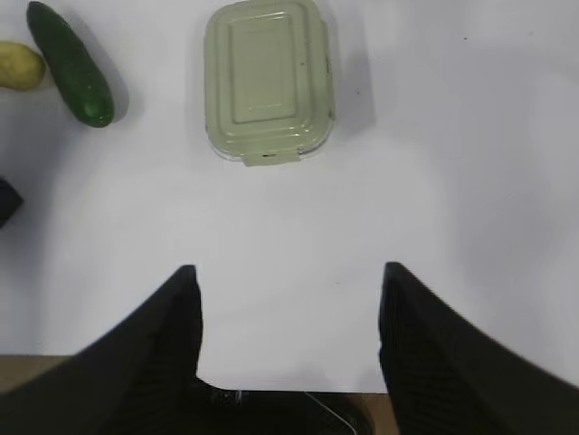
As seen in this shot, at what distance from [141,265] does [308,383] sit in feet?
0.580

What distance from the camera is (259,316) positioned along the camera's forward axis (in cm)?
37.0

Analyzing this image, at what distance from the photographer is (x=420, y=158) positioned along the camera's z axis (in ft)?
1.257

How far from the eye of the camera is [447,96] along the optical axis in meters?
0.394

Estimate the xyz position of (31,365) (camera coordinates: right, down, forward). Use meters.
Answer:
(-0.226, 0.143, 0.389)

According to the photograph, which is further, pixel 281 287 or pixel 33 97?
pixel 33 97

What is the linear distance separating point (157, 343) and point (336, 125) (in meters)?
0.339

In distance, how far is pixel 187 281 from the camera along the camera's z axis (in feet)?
0.342

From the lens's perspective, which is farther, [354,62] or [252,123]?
[354,62]

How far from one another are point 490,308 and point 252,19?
0.300 metres

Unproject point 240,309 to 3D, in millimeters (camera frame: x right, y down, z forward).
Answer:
(-43, 91, 374)

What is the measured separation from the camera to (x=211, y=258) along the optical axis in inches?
15.32

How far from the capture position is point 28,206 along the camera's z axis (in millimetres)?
432

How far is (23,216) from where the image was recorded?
1.410ft

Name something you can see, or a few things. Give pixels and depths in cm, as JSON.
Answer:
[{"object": "lunch box", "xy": [267, 76], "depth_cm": 35.8}]

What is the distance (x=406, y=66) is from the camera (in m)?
0.408

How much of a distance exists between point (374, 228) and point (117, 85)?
0.295m
